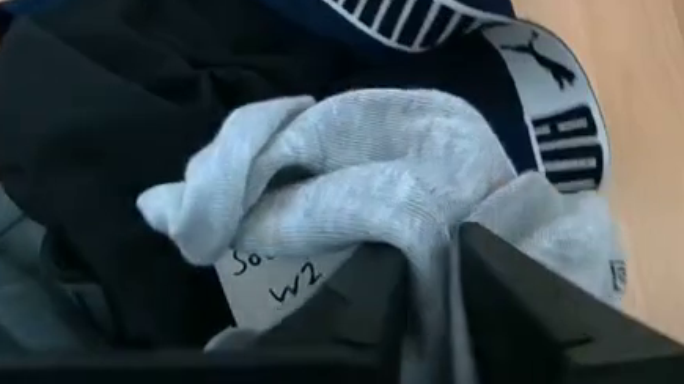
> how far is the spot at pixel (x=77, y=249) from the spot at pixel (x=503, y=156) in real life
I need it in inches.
4.5
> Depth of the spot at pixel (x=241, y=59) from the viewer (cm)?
18.3
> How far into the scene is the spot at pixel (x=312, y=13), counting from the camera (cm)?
20.1
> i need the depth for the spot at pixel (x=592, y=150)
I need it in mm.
198
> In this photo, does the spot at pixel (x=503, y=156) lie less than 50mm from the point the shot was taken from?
Nope.
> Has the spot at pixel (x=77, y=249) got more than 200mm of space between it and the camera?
Nope.
